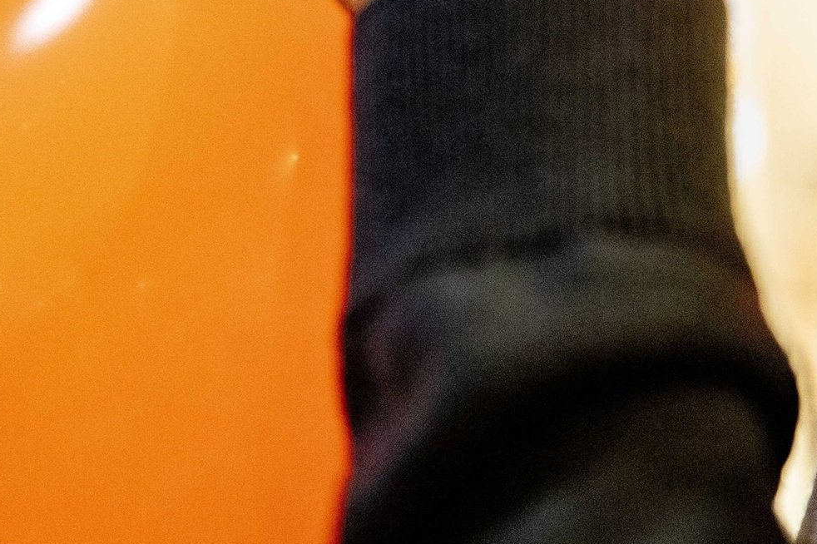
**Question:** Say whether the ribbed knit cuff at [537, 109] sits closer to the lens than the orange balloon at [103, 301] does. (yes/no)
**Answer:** yes

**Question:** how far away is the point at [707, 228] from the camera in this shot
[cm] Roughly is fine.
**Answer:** About 34 cm from the camera.

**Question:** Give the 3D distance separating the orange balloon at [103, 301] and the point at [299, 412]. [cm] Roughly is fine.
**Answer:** About 6 cm, straight-line.

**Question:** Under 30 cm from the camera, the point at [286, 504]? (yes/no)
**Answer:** no

